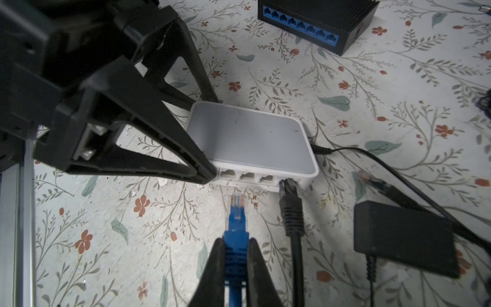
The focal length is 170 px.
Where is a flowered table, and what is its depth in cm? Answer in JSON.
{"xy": [372, 87], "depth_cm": 19.3}
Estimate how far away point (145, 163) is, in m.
0.104
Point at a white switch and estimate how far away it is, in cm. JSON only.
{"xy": [249, 138], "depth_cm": 13.5}
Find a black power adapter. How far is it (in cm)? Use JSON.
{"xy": [403, 239], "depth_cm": 11.6}
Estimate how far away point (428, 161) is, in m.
0.155
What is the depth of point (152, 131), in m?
0.082
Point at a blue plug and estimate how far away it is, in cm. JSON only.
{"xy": [237, 210], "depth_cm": 9.7}
